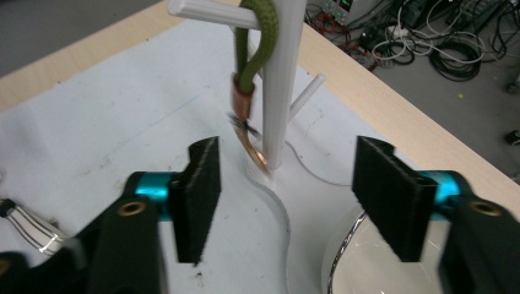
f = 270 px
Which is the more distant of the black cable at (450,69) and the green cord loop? Of the black cable at (450,69) and the green cord loop, the one farther from the camera is the black cable.
